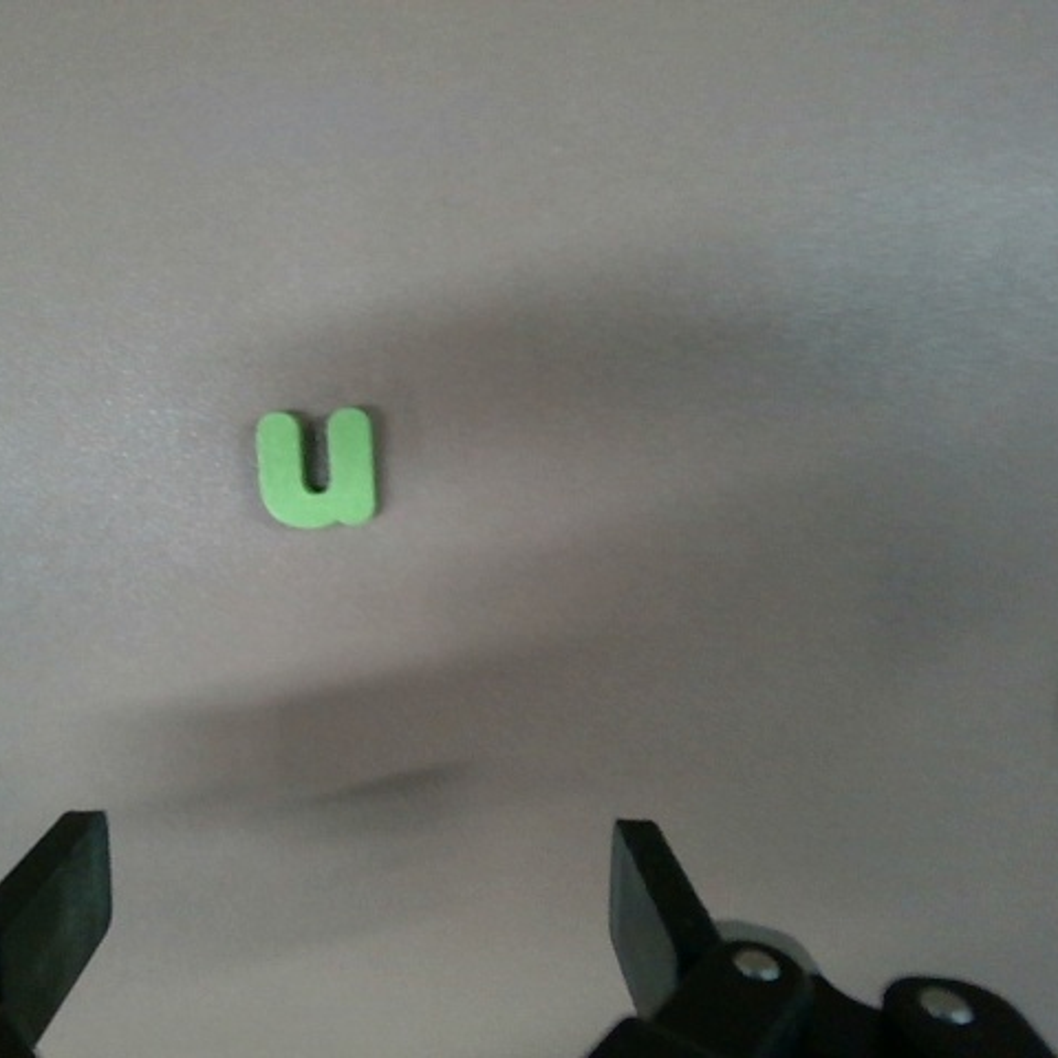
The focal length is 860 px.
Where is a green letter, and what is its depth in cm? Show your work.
Position in the image: (347, 501)
Edges: (260, 472), (372, 465)
Size in the image = √((372 − 260)² + (472 − 465)²) = 112 px
True size ≈ 2.3 cm
Distance from the camera = focal length × true size ÷ size in the image = 860 × 2.3 ÷ 112 = 17.7 cm
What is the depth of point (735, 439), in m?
0.182
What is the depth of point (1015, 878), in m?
0.196
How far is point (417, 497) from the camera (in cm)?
18.5
